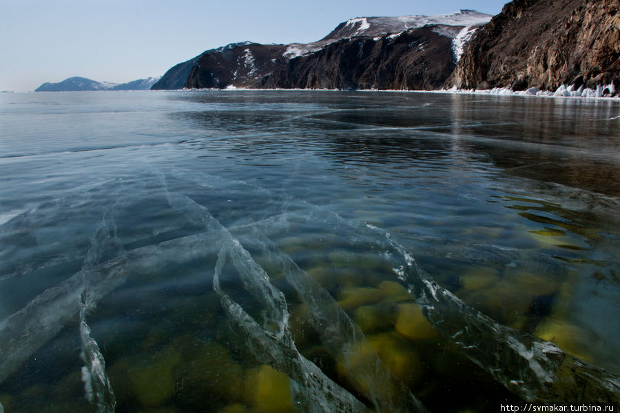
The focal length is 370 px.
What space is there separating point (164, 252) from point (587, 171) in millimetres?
10826

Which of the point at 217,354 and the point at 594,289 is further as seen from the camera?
the point at 594,289

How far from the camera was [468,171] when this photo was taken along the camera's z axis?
10.4 m

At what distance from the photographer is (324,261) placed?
4.94 m

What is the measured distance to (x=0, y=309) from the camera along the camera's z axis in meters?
3.86

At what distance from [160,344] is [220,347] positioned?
54 centimetres

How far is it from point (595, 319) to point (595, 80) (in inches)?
2905

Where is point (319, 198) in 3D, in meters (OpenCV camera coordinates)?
(0.21, -0.17, 7.89)

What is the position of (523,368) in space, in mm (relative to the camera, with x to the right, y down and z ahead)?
(1771, 1343, 3068)

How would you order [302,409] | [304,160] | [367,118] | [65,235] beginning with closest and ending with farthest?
[302,409] < [65,235] < [304,160] < [367,118]

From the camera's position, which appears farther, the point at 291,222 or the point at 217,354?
the point at 291,222

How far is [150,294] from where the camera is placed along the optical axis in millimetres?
4168

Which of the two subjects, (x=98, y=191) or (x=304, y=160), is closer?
(x=98, y=191)

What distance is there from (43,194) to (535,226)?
395 inches

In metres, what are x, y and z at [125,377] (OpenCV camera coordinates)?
(-1.47, 1.36, 2.94)

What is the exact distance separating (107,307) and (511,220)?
6.13 meters

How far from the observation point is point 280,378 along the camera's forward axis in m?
3.00

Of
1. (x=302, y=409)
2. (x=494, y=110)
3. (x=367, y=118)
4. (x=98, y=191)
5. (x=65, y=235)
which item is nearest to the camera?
(x=302, y=409)

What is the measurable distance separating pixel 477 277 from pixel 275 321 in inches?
97.9

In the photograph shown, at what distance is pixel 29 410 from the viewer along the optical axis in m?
2.63

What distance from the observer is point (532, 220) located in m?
6.31

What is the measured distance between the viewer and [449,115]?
31.0 m

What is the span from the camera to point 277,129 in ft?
70.8
